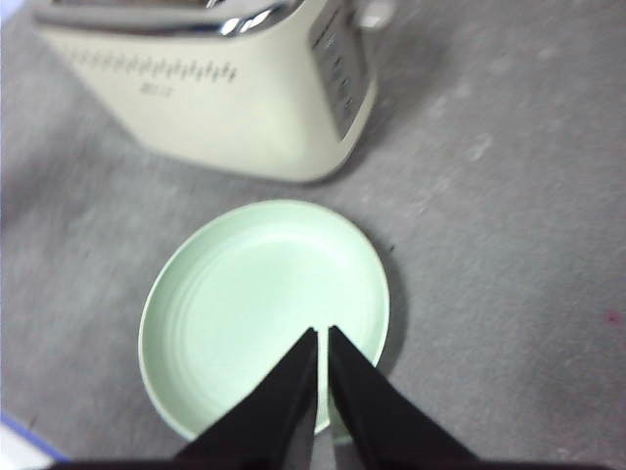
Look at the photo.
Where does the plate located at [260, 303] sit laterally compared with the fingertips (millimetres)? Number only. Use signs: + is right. -50
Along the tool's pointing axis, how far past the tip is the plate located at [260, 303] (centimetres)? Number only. 21.4
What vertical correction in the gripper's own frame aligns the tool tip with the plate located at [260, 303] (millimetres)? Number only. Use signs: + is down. 113
